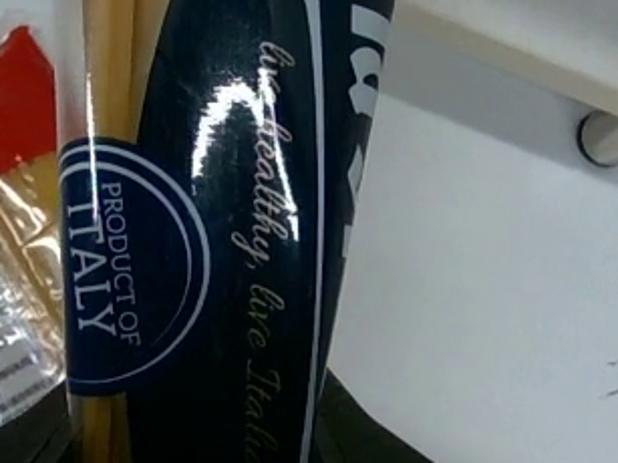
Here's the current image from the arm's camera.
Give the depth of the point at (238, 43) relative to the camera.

9.4 cm

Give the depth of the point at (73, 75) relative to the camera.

9.5 cm

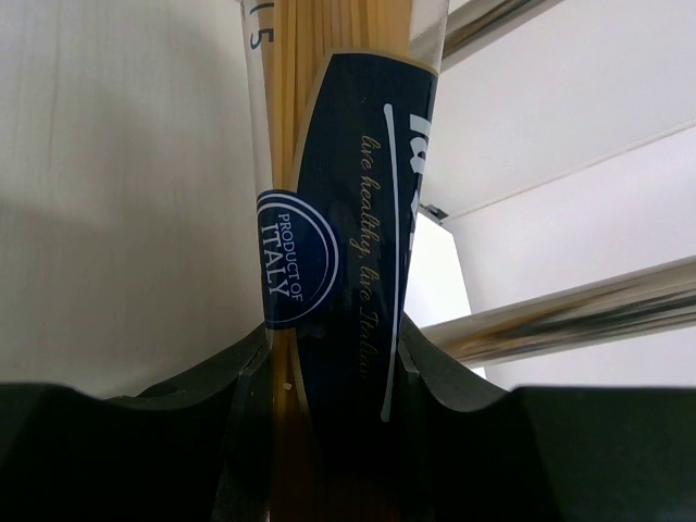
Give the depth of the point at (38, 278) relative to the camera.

10.1 cm

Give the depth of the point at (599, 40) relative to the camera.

32.0 cm

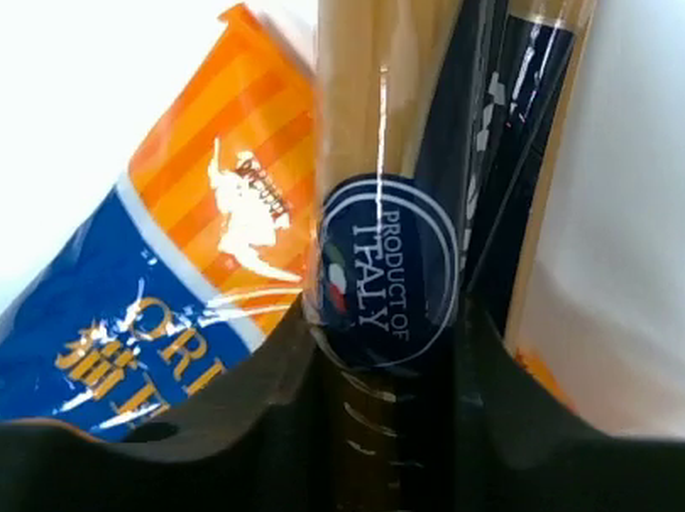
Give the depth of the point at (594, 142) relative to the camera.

15.5 cm

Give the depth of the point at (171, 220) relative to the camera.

15.7 cm

